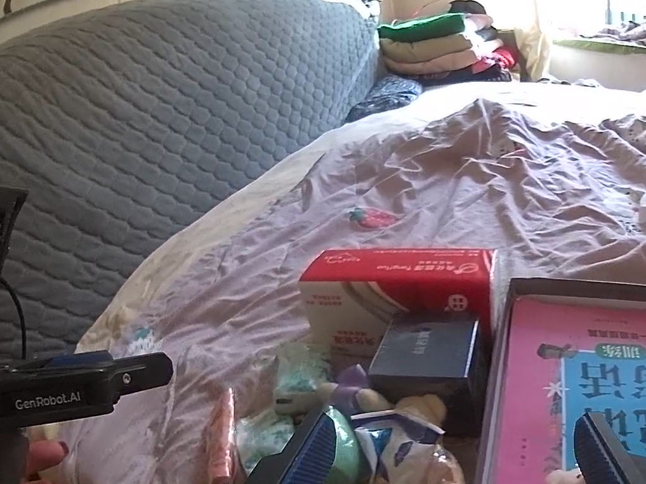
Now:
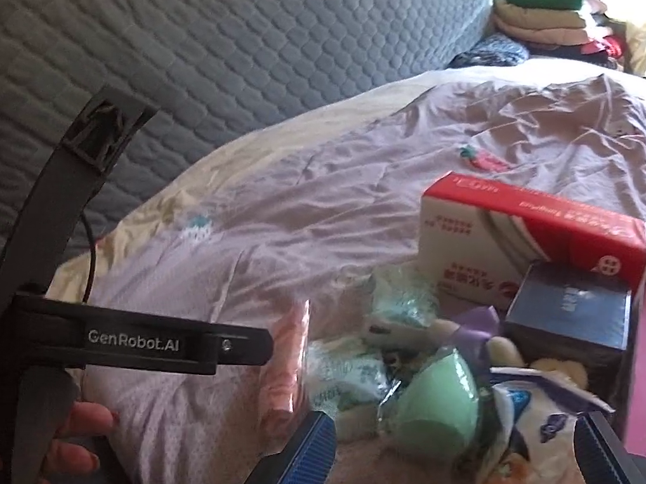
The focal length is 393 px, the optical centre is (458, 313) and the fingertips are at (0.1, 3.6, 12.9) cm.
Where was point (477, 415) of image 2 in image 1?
[354, 454]
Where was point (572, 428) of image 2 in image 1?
[417, 450]
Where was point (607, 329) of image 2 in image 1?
[454, 361]
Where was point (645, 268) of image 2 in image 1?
[492, 295]
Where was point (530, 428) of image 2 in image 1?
[389, 457]
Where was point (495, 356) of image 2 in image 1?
[363, 404]
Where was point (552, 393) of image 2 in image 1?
[405, 426]
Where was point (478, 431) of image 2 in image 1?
[359, 466]
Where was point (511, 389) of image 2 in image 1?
[373, 429]
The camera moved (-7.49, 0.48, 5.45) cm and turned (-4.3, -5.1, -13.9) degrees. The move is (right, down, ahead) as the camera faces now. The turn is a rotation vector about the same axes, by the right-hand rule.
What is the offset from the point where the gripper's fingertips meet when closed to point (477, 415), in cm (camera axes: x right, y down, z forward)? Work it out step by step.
In image 1: (354, 454)
Lens distortion: too large to triangulate
Estimated depth ≈ 19.7 cm
Right of the camera = (x − centre x) × depth ÷ focal length = (477 − 458) × 19.7 ÷ 393 = 1.0 cm
Down from the camera = (y − centre y) × depth ÷ focal length = (415 − 313) × 19.7 ÷ 393 = 5.1 cm
Offset = (right, down, depth) − fingertips = (1.0, 5.1, 19.7) − (0.1, 3.6, 12.9) = (0.9, 1.5, 6.8) cm
Would closing now pinch that exact spot? no
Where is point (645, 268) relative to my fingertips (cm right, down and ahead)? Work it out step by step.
In image 1: (492, 295)
Lens distortion: too large to triangulate
Estimated depth ≈ 25.7 cm
Right of the camera ≈ 13.3 cm
Down from the camera ≈ -3.2 cm
Offset = (right, down, depth) − fingertips = (13.3, -3.2, 25.7) − (0.1, 3.6, 12.9) = (13.2, -6.8, 12.8) cm
Would closing now pinch that exact spot? no
